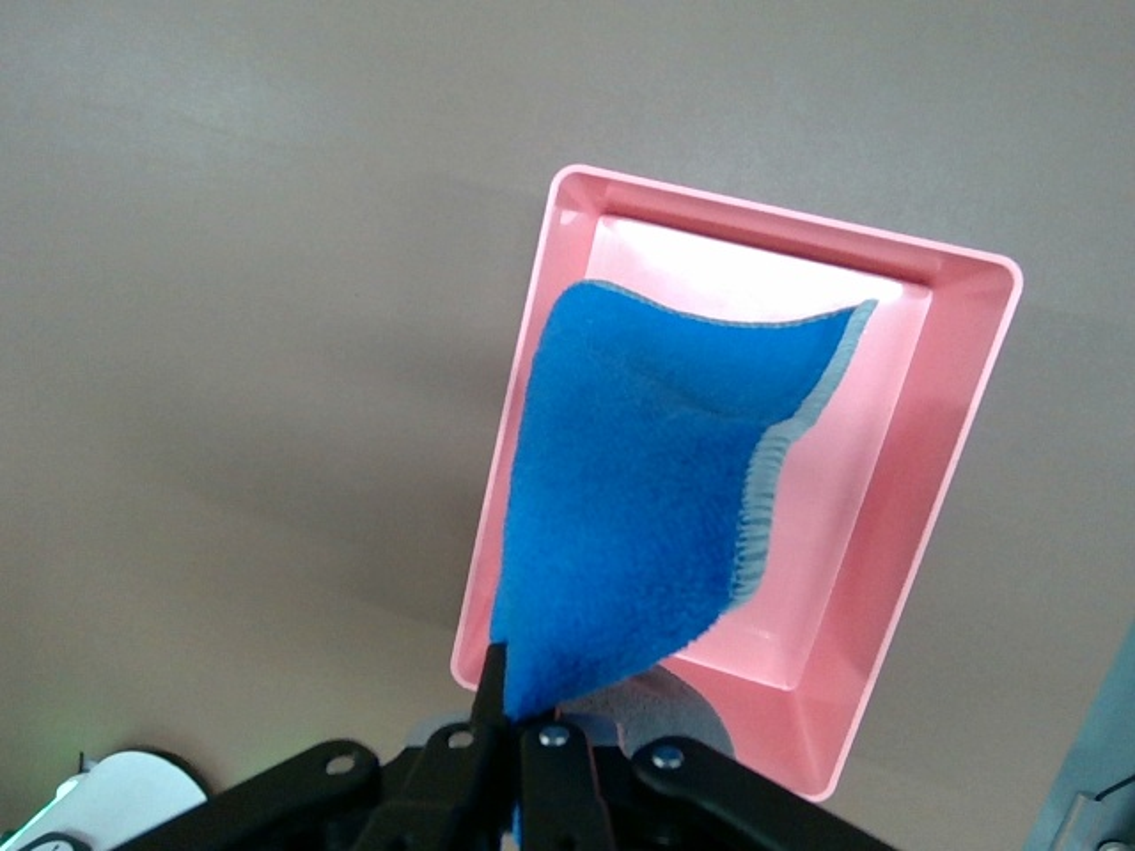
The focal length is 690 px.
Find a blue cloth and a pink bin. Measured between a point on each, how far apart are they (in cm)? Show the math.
Blue cloth: pixel (664, 417), depth ~ 14.3 cm
Pink bin: pixel (786, 665), depth ~ 49.5 cm
Gap across the image ~ 22.1 cm
Depth gap = 49.5 - 14.3 = 35.2 cm
Straight-line distance = sqrt(gap across the image**2 + depth gap**2) = sqrt(22.1**2 + 35.2**2) = 41.6 cm
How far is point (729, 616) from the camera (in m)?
0.497
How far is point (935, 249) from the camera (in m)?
0.341
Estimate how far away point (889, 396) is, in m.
0.448
